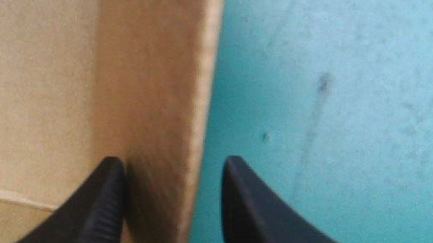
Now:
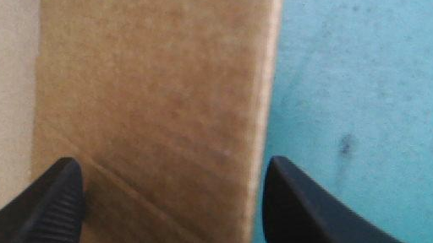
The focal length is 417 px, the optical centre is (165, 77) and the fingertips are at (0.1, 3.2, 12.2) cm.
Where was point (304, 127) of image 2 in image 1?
[287, 66]
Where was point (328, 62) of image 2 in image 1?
[313, 5]
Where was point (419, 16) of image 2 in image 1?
out of view
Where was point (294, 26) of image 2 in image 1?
out of view
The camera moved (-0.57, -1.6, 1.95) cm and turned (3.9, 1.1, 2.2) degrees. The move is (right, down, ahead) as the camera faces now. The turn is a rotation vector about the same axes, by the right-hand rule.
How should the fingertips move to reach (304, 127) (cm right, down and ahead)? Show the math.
In image 1: (287, 66)
Lens distortion: small
With the camera's turn undone = (287, 66) rotated by (-3.9, -1.1, -2.2) degrees = (278, 90)
Shift in y = 90 - 127 = -37 px
Pixels from centre = 90 - 77 = 13 px
Depth = (focal length · move down - pixels from centre · move ahead) / shift = (417 · (-1.6) - 13 · 1.95) / (-37) = (-667.2 - 25.35) / (-37) = -692.55 / (-37) = 18.7 cm
Right of the camera = (x - centre x) · depth / focal length = (304 - 165) · 18.7 / 417 = 6.2 cm
Down from the camera = (y - centre y) · depth / focal length = (127 - 77) · 18.7 / 417 = 2.2 cm
From the fingertips = (right, down, depth) - fingertips = (6.2, 2.2, 18.7) - (0.1, 3.2, 12.2) = (6.1, -1.0, 6.5) cm
Between the fingers? no
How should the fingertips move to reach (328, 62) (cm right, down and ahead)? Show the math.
In image 1: (313, 5)
Lens distortion: small
With the camera's turn undone = (313, 5) rotated by (-3.9, -1.1, -2.2) degrees = (300, 29)
Shift in y = 29 - 62 = -33 px
Pixels from centre = 29 - 77 = -48 px
Depth = (focal length · move down - pixels from centre · move ahead) / shift = (417 · (-1.6) - (-48) · 1.95) / (-33) = (-667.2 - (-93.6)) / (-33) = -573.6 / (-33) = 17.4 cm
Right of the camera = (x - centre x) · depth / focal length = (328 - 165) · 17.4 / 417 = 6.8 cm
Down from the camera = (y - centre y) · depth / focal length = (62 - 77) · 17.4 / 417 = -0.6 cm
From the fingertips = (right, down, depth) - fingertips = (6.8, -0.6, 17.4) - (0.1, 3.2, 12.2) = (6.7, -3.8, 5.2) cm
Between the fingers? no
